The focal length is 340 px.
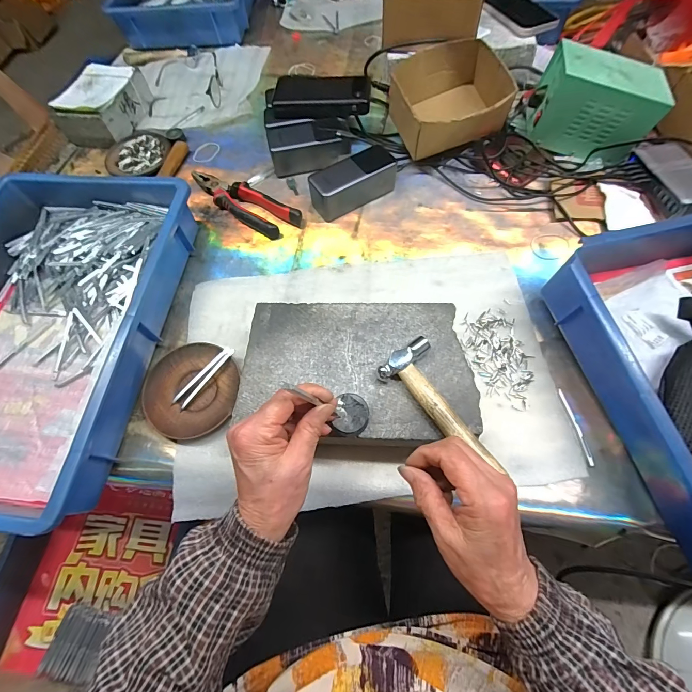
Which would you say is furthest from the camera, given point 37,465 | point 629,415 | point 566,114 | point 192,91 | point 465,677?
point 192,91

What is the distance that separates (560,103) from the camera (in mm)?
490

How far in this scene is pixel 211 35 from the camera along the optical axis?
28.89 inches

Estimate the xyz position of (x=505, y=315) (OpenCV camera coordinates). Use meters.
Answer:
(0.206, -0.039, 0.445)

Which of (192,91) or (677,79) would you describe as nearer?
(677,79)

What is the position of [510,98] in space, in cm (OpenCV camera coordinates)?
(23.4, -35.1, 49.0)

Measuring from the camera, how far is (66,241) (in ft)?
1.587

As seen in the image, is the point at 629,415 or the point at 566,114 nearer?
the point at 629,415

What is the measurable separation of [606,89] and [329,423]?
574 mm

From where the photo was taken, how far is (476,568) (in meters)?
0.229

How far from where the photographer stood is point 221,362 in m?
0.422

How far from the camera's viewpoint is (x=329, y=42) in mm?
749

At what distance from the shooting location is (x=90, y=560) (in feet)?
1.978

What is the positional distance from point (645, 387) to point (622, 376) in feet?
0.068

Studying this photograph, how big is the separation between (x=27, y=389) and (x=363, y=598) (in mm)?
486

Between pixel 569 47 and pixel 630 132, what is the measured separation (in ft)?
0.498

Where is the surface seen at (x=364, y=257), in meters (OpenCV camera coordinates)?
(0.027, -0.127, 0.495)

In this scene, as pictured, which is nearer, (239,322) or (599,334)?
(599,334)

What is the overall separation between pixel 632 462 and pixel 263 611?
0.387m

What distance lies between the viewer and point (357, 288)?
1.548 feet

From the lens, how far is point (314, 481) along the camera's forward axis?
37.4 centimetres

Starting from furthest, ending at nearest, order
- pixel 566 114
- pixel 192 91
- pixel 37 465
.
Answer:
pixel 192 91 > pixel 566 114 > pixel 37 465

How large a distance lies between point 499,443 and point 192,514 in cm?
34.6
